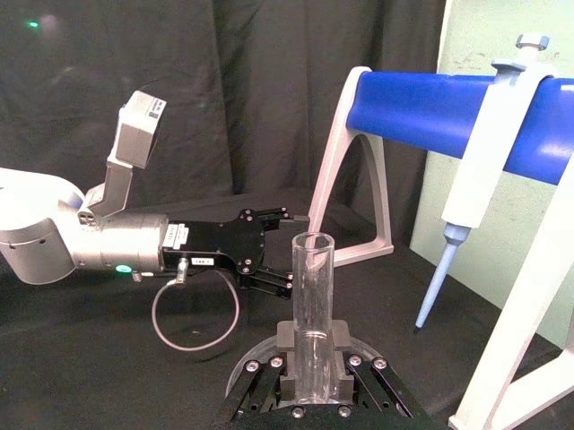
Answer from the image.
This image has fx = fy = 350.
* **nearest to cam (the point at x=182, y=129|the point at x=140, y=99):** the point at x=140, y=99
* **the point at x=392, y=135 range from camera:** 37.4 cm
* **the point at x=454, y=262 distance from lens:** 86.5 cm
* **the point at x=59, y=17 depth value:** 58.0 cm
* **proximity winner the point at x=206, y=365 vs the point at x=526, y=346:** the point at x=526, y=346
